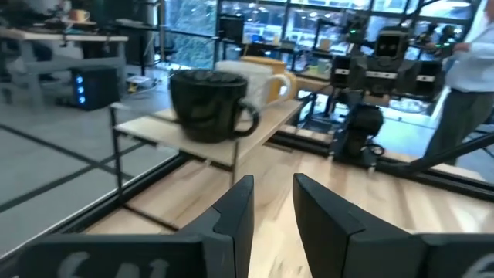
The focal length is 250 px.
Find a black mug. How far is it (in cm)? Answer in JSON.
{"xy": [208, 92], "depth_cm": 30.5}
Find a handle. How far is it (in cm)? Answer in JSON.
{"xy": [239, 133], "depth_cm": 34.9}
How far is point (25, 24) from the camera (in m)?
2.72
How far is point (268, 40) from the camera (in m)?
3.76
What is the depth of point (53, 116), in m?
2.87
